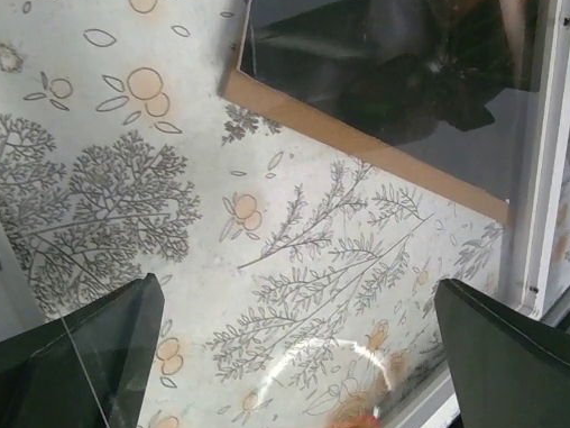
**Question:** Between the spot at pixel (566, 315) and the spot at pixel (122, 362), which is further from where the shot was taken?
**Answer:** the spot at pixel (566, 315)

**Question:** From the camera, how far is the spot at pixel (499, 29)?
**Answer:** 268 millimeters

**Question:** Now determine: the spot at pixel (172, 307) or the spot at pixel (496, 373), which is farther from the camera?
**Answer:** the spot at pixel (172, 307)

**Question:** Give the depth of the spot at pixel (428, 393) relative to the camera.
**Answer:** 328 millimeters

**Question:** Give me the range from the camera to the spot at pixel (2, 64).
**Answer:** 126 millimeters

